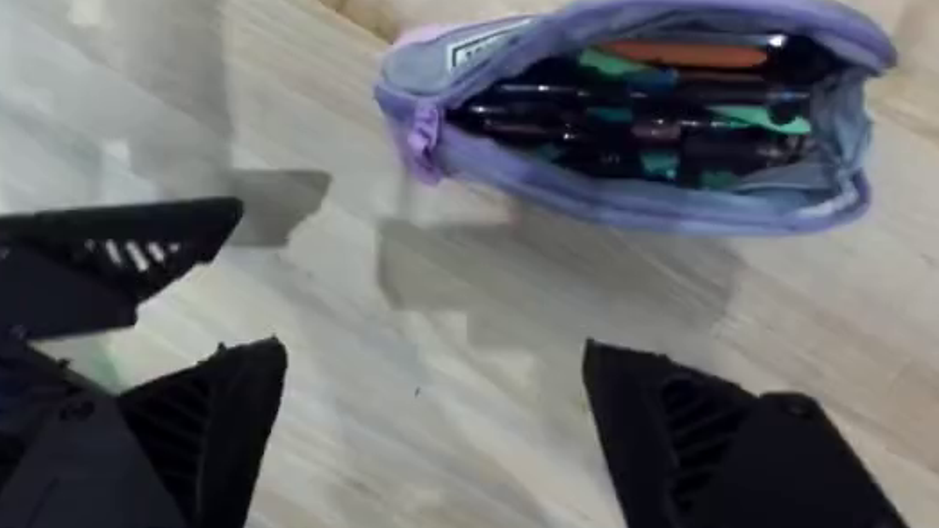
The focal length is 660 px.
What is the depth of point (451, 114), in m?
0.31
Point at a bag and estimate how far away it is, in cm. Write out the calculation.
Location: (665, 196)
Endpoints: (385, 114), (866, 114)
Apparent size = 866 - 385 = 481 px
Real size ≈ 20.7 cm
Depth = focal length × real size / apparent size = 660 × 20.7 / 481 = 28.4 cm
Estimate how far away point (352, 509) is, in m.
0.44
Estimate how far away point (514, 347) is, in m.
0.39
